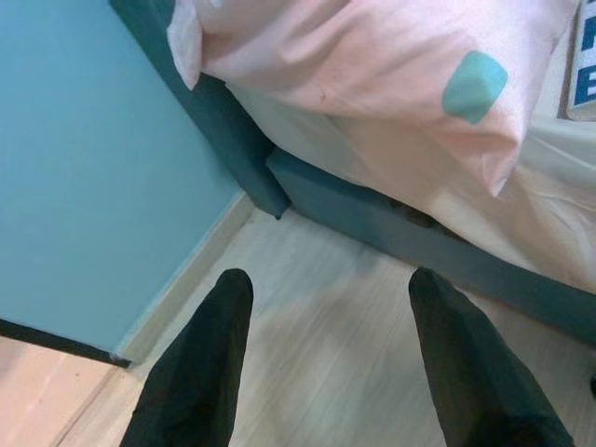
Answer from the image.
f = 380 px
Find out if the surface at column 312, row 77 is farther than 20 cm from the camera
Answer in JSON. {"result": true}
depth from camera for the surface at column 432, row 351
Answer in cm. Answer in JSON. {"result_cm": 9.0}
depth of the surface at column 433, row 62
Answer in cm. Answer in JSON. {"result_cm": 24.2}
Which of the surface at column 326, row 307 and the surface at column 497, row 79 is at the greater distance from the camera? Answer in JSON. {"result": "surface at column 326, row 307"}
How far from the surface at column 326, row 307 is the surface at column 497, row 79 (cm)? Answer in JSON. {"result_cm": 58.0}
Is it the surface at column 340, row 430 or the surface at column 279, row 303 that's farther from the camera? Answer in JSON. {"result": "surface at column 279, row 303"}
